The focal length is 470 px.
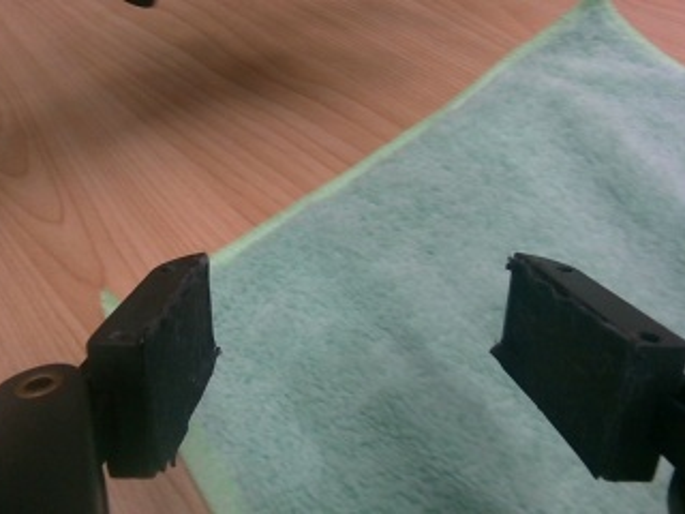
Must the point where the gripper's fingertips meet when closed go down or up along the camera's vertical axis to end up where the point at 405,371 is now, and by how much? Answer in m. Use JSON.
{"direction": "down", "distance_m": 0.027}

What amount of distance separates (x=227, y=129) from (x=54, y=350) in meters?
0.112

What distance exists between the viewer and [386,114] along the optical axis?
0.203 metres

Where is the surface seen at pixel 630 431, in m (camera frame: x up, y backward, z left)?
(-0.026, -0.070, -0.042)

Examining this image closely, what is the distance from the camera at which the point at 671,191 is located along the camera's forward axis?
170 mm

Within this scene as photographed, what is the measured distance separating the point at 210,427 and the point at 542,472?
8.8 cm

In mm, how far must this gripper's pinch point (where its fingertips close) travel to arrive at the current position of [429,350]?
41

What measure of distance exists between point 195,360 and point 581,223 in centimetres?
13.8

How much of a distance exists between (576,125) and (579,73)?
3.6 centimetres

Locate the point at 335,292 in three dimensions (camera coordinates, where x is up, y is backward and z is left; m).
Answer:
(-0.012, -0.152, 0.003)

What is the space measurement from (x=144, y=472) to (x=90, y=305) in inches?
4.14

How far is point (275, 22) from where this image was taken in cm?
25.3

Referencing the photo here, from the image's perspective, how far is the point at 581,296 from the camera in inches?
3.17

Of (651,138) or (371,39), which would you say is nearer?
(651,138)

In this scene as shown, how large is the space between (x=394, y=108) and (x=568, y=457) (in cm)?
14.7

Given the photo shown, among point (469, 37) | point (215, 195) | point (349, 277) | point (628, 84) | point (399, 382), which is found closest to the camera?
point (399, 382)

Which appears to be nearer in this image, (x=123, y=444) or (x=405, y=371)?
(x=123, y=444)

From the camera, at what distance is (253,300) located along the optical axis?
0.499 feet

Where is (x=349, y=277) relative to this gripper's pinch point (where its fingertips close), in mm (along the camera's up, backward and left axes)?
(0, -43, 1)

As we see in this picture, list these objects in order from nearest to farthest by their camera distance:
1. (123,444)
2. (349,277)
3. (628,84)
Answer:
(123,444) < (349,277) < (628,84)

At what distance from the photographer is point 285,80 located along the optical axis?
0.221 meters

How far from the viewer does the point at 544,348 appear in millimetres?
87

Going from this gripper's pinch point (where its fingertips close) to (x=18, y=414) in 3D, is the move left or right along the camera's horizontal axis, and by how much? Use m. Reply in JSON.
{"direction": "left", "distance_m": 0.043}

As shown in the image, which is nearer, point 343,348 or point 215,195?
point 343,348

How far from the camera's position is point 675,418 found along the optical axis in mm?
67

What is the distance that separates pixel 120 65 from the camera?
0.238 metres

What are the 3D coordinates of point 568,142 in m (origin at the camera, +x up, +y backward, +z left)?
(0.045, -0.186, -0.088)
